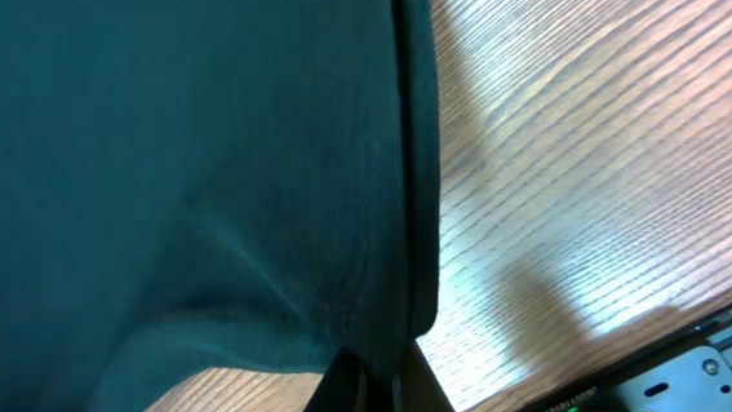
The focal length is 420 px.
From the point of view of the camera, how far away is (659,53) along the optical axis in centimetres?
25.2

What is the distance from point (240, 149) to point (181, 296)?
0.108 metres

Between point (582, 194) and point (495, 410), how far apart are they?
171 mm

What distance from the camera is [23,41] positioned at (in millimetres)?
256

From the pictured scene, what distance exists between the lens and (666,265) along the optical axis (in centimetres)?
27.9

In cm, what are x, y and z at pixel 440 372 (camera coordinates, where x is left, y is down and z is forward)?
(-6.0, 13.2, 33.1)

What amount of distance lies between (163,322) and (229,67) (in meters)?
0.173

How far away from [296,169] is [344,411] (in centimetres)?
19.0

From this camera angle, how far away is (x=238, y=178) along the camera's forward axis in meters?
0.251

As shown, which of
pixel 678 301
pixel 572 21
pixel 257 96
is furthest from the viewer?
pixel 678 301

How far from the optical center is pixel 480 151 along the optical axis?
0.942 ft

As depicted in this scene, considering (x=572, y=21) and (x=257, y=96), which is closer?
(x=257, y=96)

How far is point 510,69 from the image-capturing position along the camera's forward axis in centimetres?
27.1

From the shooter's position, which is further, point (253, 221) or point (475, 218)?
point (475, 218)

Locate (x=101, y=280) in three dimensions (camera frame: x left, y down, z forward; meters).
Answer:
(0.179, 0.051, 0.287)

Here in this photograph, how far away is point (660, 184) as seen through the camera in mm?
269

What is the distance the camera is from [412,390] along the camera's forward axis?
0.066 meters

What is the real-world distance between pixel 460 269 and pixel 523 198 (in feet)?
0.226

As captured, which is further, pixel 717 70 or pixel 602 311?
pixel 602 311

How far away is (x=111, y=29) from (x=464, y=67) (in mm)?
216

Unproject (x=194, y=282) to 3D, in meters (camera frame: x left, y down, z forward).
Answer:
(0.111, 0.049, 0.273)

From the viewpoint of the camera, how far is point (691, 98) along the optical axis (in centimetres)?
25.4

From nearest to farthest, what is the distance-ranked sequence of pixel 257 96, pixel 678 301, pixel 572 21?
pixel 257 96 < pixel 572 21 < pixel 678 301
